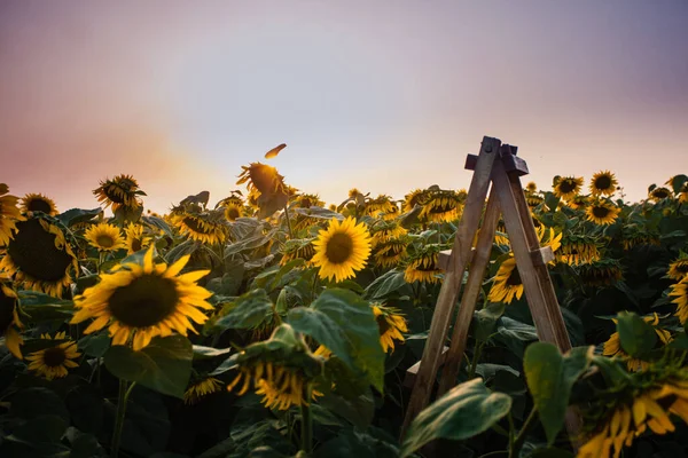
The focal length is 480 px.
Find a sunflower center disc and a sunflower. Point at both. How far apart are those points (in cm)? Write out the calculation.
Sunflower center disc: at (145, 301), depth ~ 80.6 cm
Sunflower: at (145, 301), depth ~ 80.6 cm
Difference in the image plane ~ 0.0 cm
Depth difference = 80.6 - 80.6 = 0.0 cm
Total distance = sqrt(difference in the image plane**2 + depth difference**2) = sqrt(0.0**2 + 0.0**2) = 0.0 cm
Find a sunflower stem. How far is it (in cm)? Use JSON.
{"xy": [306, 421], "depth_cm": 78.5}
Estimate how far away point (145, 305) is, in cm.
80.2
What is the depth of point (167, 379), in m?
0.74
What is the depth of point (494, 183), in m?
1.20
